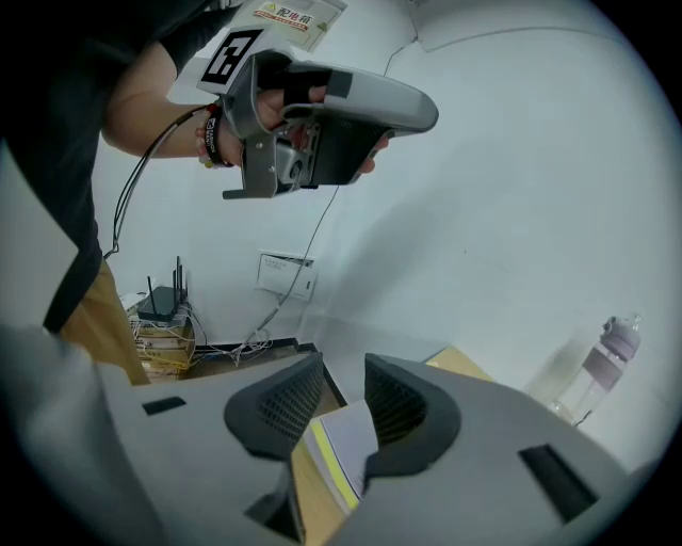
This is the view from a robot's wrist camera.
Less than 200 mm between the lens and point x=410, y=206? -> nope
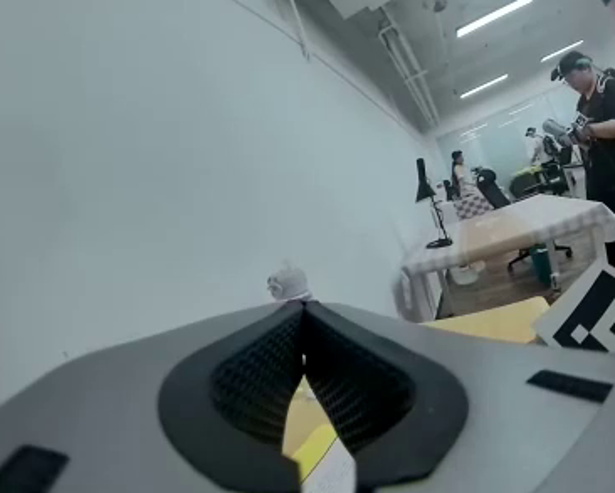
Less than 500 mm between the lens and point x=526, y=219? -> nope
